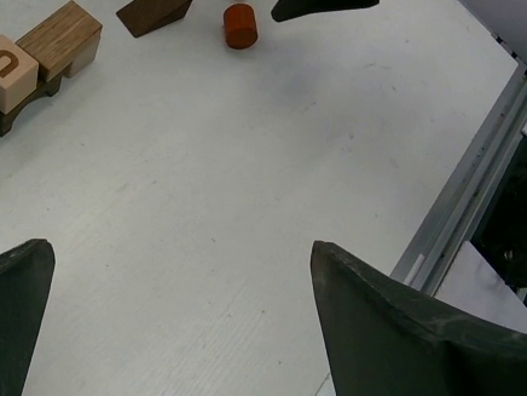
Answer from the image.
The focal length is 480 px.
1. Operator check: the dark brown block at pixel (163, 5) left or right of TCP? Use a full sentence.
To reach the dark brown block at pixel (163, 5), the hand has to go left.
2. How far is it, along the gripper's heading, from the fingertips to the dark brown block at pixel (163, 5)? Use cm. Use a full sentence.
Projected onto the approach axis, the distance from the fingertips to the dark brown block at pixel (163, 5) comes to 30.9 centimetres.
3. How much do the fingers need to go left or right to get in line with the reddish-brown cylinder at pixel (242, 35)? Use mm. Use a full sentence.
The horizontal offset in the image from the tool tip to the reddish-brown cylinder at pixel (242, 35) is 45 millimetres to the right.
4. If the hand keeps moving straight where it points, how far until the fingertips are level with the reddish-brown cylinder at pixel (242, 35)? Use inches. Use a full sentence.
Along the tool axis, the reddish-brown cylinder at pixel (242, 35) sits beyond the tool tip by 12.1 inches.
